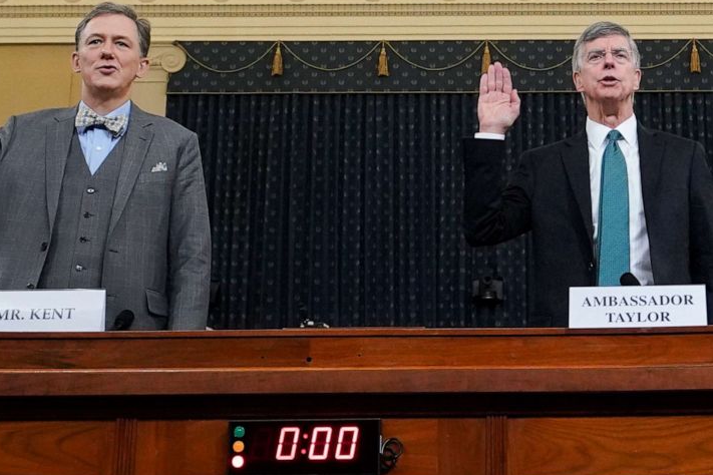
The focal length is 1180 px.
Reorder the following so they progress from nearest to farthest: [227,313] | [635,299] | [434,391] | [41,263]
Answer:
1. [434,391]
2. [635,299]
3. [41,263]
4. [227,313]

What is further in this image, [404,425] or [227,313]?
[227,313]

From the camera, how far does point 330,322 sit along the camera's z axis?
7.24 meters

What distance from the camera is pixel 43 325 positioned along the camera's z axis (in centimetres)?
182

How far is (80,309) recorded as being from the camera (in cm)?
184

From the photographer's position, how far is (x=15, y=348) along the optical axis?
1680 millimetres

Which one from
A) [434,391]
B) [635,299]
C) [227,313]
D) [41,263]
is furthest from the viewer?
[227,313]

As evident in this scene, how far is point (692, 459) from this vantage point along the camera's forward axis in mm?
1544

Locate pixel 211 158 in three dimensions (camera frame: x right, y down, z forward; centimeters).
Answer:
(-91, -49, 736)

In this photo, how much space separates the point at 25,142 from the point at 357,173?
16.4ft

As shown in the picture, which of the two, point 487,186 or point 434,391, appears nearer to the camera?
point 434,391

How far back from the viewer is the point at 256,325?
7.13 meters

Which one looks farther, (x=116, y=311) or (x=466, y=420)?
(x=116, y=311)

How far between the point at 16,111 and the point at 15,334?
5855mm

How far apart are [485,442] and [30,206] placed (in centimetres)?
114

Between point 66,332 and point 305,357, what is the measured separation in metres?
0.34

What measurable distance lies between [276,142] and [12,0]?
1943 millimetres

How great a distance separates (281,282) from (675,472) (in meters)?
5.73

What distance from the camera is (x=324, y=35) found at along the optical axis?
741 centimetres

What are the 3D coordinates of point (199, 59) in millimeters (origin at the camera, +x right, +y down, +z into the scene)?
(-991, -1121, 7441)

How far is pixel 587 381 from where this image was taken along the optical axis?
1.56m

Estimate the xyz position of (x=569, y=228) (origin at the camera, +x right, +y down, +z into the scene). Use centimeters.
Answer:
(42, -2, 234)

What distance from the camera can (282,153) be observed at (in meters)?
7.36
